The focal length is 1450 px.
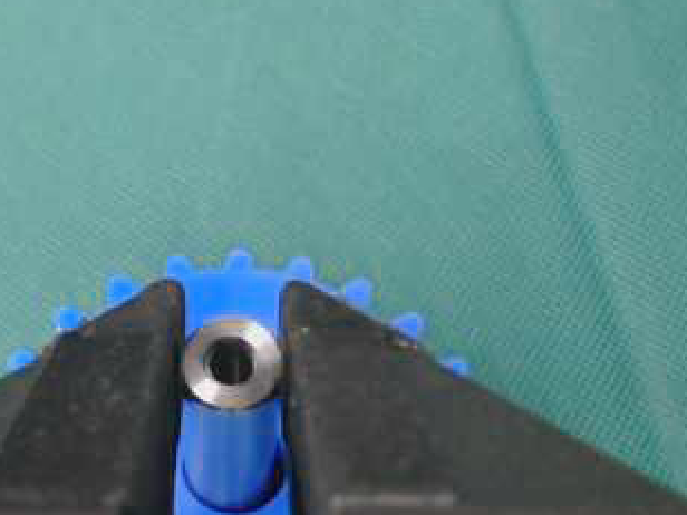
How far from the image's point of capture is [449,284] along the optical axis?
254 millimetres

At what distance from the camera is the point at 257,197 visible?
260 millimetres

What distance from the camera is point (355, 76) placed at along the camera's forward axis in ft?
0.897

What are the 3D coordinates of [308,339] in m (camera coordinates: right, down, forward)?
(-0.003, 0.007, 0.131)

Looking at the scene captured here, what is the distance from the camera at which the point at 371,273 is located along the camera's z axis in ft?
0.832

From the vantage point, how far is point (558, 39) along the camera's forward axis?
28.1cm

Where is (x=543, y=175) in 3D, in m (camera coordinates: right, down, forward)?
(0.036, -0.015, 0.266)

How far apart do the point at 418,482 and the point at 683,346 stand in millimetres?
160

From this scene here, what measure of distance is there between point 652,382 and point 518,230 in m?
0.035

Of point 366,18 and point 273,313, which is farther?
point 366,18

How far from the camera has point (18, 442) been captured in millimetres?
103

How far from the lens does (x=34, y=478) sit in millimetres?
97

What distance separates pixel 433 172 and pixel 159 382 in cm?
14.8

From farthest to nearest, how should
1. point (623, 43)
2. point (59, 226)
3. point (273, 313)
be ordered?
point (623, 43)
point (59, 226)
point (273, 313)

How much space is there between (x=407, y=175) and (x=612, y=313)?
4.4cm

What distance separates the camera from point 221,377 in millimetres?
149

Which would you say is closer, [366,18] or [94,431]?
[94,431]
